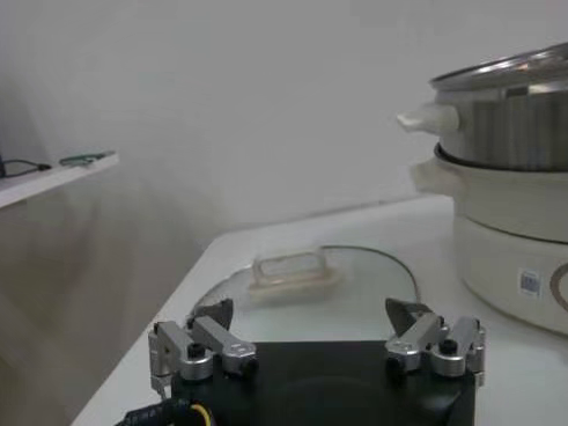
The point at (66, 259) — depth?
880 mm
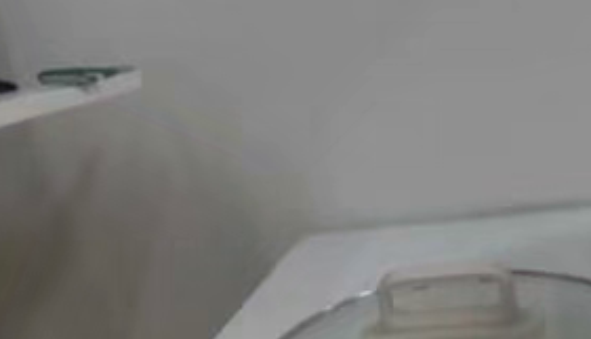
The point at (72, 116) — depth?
862 mm
